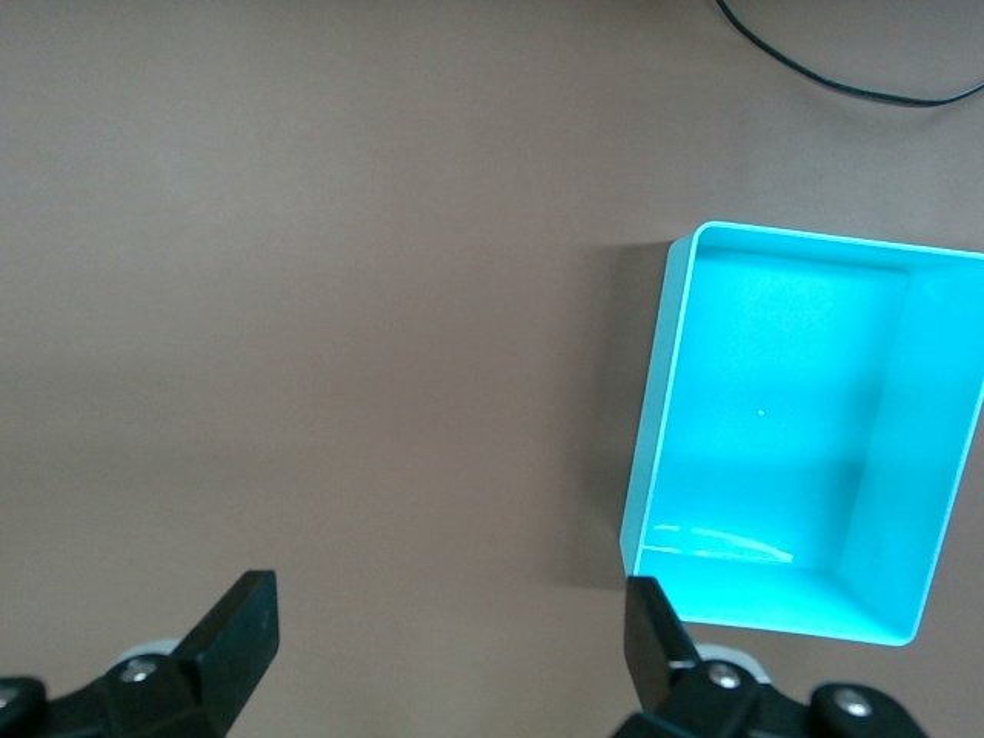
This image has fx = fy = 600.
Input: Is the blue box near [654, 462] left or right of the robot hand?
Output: Right, no doubt.
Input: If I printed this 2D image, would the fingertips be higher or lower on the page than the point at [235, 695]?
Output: The fingertips are higher in the 2D image.
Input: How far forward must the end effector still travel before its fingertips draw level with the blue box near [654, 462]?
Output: Approximately 0.296 metres.
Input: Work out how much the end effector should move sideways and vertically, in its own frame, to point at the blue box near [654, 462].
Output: Move 0.137 metres to the right and 0.046 metres down.
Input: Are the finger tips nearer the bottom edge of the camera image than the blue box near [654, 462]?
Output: Yes.
